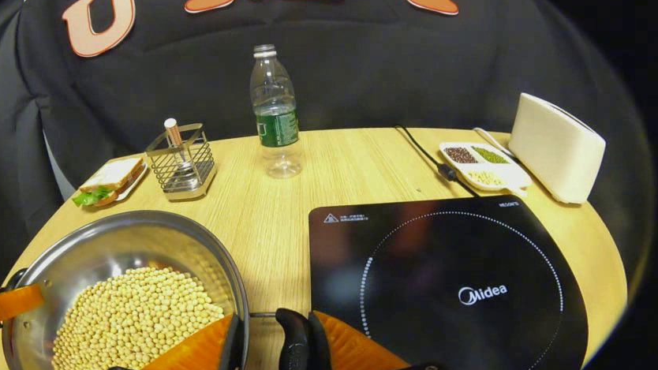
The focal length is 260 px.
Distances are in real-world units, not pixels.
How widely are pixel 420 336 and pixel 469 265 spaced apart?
8.3cm

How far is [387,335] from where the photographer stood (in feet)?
0.442

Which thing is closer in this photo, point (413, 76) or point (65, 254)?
point (65, 254)

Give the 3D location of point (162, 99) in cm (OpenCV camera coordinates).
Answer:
(-43.2, -28.2, 55.0)

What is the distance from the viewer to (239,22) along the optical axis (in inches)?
17.97

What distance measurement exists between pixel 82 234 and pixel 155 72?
0.557 meters

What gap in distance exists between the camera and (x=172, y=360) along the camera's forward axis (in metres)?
0.066

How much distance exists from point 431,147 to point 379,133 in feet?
0.409

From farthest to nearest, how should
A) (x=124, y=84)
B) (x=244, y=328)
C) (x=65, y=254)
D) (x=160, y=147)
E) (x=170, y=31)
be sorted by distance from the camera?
(x=124, y=84)
(x=170, y=31)
(x=160, y=147)
(x=65, y=254)
(x=244, y=328)

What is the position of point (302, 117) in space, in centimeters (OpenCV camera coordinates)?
(-6.2, -20.0, 64.5)

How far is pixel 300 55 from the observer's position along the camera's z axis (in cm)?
54.0

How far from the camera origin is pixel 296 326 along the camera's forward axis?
112 millimetres

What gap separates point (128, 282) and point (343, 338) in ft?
0.755

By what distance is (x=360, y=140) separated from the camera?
0.534m

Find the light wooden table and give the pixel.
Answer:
(269, 225)

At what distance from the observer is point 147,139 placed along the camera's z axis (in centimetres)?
61.6

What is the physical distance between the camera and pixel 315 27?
0.496 m

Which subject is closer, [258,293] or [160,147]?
[258,293]
